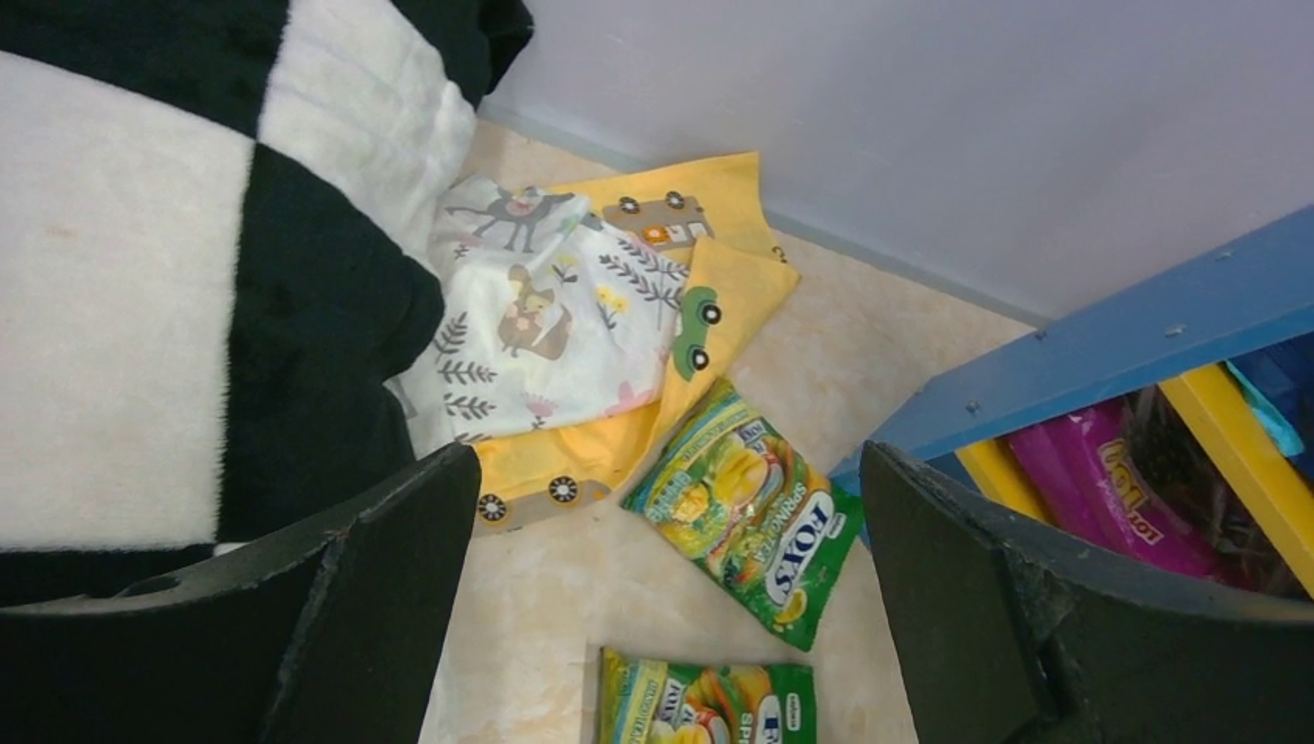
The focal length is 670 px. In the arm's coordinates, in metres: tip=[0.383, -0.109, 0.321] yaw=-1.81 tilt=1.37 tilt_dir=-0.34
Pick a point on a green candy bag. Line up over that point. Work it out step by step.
Green candy bag: pixel (750, 512)
Going straight down, the gripper lands at: (433, 614)
Offset right in the picture: about 0.205 m
Offset up in the picture: about 0.081 m
Picture right, in the arm's axes = (cos(yaw), sin(yaw)) = (cos(-1.81), sin(-1.81)) = (-0.237, -0.972)
Picture up, in the arm's axes = (-sin(yaw), cos(yaw)) = (0.972, -0.237)
Move = offset right * picture right + offset up * picture up = 0.205 * (-0.237, -0.972) + 0.081 * (0.972, -0.237) = (0.030, -0.218) m
New position = tip + move = (0.383, -0.109) + (0.030, -0.218) = (0.413, -0.327) m
Length of the move = sqrt(0.030^2 + (-0.218)^2) = 0.220 m
Lined up already (within 0.02 m)? 0.220 >= 0.02, so no
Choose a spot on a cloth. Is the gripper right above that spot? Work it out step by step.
Cloth: pixel (544, 355)
Going straight down, the gripper lands at: (433, 614)
Offset right in the picture: about 0.041 m
Offset up in the picture: about 0.165 m
Picture right, in the arm's axes = (cos(yaw), sin(yaw)) = (cos(-1.81), sin(-1.81)) = (-0.237, -0.972)
Picture up, in the arm's axes = (-sin(yaw), cos(yaw)) = (0.972, -0.237)
Move = offset right * picture right + offset up * picture up = 0.041 * (-0.237, -0.972) + 0.165 * (0.972, -0.237) = (0.151, -0.079) m
New position = tip + move = (0.383, -0.109) + (0.151, -0.079) = (0.534, -0.188) m
Length of the move = sqrt(0.151^2 + (-0.079)^2) = 0.170 m
Lined up (within 0.02 m)? 0.170 >= 0.02, so no
